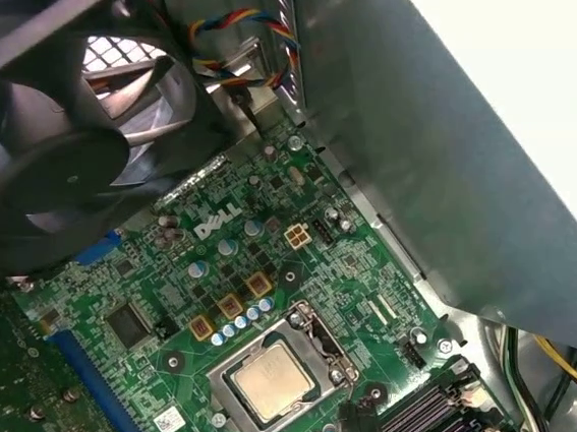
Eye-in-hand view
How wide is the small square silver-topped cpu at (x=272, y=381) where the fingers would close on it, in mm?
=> 34 mm
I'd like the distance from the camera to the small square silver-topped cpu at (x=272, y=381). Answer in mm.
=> 203 mm
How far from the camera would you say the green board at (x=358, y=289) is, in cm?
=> 21.1 cm
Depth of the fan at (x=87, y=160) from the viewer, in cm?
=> 11.1 cm
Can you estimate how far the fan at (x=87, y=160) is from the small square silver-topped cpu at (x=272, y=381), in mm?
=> 136 mm
